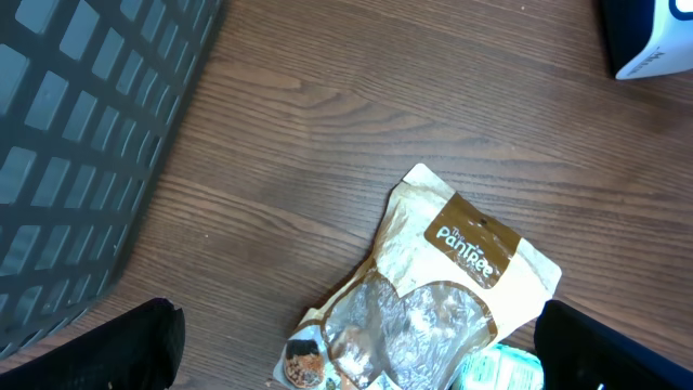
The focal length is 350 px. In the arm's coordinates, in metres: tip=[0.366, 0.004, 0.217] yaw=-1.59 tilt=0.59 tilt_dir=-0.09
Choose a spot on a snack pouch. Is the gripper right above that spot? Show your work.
Snack pouch: pixel (453, 281)
Going straight down, the gripper lands at: (334, 265)
Gap right in the picture ≈ 0.095 m
Gap up in the picture ≈ -0.010 m
Picture right, in the arm's axes = (cos(yaw), sin(yaw)) = (cos(-1.59), sin(-1.59)) = (-0.019, -1.000)
Picture up, in the arm's axes = (-sin(yaw), cos(yaw)) = (1.000, -0.019)
Move = gap right × picture right + gap up × picture up = 0.095 × (-0.019, -1.000) + (-0.010) × (1.000, -0.019) = (-0.012, -0.095) m
New position = tip + move = (0.366, 0.004) + (-0.012, -0.095) = (0.354, -0.091) m
Length of the move = √((-0.012)² + (-0.095)²) = 0.096 m
Lined up (within 0.02 m)? 0.096 ≥ 0.02, so no
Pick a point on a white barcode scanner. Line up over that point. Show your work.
White barcode scanner: pixel (648, 25)
Going straight down, the gripper lands at: (334, 265)
Gap right in the picture ≈ 0.261 m
Gap up in the picture ≈ 0.203 m
Picture right, in the arm's axes = (cos(yaw), sin(yaw)) = (cos(-1.59), sin(-1.59)) = (-0.019, -1.000)
Picture up, in the arm's axes = (-sin(yaw), cos(yaw)) = (1.000, -0.019)
Move = gap right × picture right + gap up × picture up = 0.261 × (-0.019, -1.000) + 0.203 × (1.000, -0.019) = (0.198, -0.265) m
New position = tip + move = (0.366, 0.004) + (0.198, -0.265) = (0.564, -0.261) m
Length of the move = √(0.198² + (-0.265)²) = 0.331 m
Lined up to begin with (within 0.02 m)? 0.331 ≥ 0.02, so no
